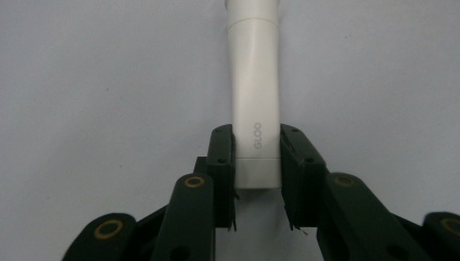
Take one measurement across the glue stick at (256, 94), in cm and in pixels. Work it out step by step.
Actual size ≈ 1.7 cm
Edge pixels: (232, 94), (278, 94)
Size in the image = 278 - 232 = 46 px
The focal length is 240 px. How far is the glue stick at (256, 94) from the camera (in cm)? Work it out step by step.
Depth = focal length * actual size / size in the image = 240 * 1.7 / 46 = 8.9 cm
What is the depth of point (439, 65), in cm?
11.6
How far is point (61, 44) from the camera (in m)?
0.131
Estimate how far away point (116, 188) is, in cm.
11.5
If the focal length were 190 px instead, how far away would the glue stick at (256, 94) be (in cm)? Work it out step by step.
Depth = focal length * actual size / size in the image = 190 * 1.7 / 46 = 7.0 cm
